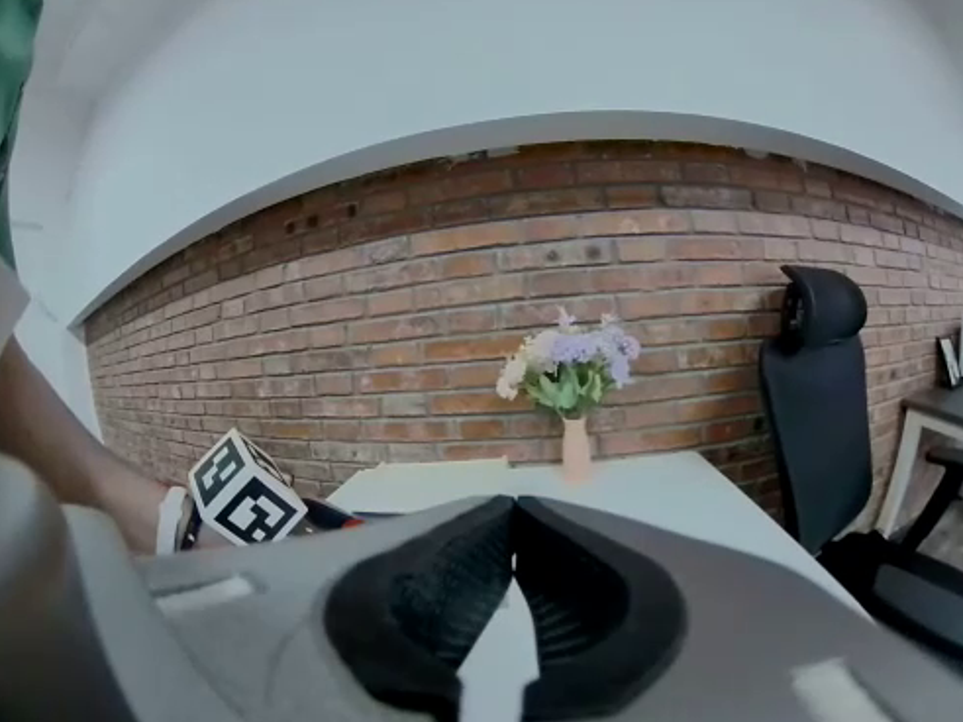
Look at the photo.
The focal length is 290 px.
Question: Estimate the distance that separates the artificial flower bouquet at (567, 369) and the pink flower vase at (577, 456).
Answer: 180 millimeters

